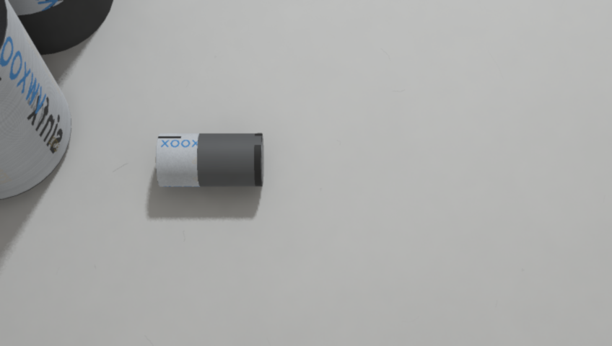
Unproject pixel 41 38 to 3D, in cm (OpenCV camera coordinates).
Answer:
(-13.4, -6.8, 43.0)

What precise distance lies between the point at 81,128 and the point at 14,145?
5.9 centimetres

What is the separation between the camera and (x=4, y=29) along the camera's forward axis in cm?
33.0

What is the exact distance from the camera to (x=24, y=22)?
0.415m

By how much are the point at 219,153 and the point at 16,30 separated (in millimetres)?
106

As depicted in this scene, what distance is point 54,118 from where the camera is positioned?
39.8 centimetres

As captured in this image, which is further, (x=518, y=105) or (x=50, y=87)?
(x=518, y=105)

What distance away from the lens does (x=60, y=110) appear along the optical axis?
0.406 m

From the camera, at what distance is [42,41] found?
0.433 metres

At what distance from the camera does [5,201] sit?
1.367ft

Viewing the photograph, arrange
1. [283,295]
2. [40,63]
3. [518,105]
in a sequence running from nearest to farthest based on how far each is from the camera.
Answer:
[40,63], [283,295], [518,105]

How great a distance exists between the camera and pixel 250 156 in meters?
0.399

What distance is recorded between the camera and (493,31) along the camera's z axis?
45.3 centimetres

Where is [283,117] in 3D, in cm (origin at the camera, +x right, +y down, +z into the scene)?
(-1.1, -2.9, 43.4)

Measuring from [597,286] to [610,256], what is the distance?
0.017 meters

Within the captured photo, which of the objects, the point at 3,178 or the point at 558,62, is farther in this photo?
the point at 558,62

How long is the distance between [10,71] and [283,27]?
159 millimetres
